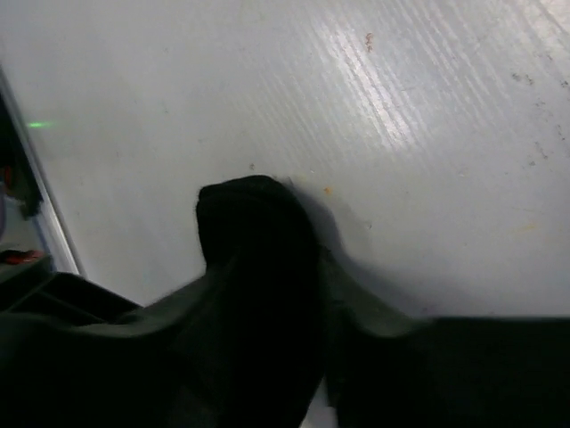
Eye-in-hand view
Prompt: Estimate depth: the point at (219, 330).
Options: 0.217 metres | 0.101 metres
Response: 0.101 metres

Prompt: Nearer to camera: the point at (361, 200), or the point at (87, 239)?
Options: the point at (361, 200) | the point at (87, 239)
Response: the point at (361, 200)

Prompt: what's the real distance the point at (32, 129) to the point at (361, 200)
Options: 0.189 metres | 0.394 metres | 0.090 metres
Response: 0.394 metres

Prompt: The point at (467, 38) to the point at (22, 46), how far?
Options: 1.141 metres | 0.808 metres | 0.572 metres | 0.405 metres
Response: 0.405 metres

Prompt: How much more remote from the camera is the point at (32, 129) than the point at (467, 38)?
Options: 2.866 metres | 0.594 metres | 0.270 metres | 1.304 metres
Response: 0.270 metres

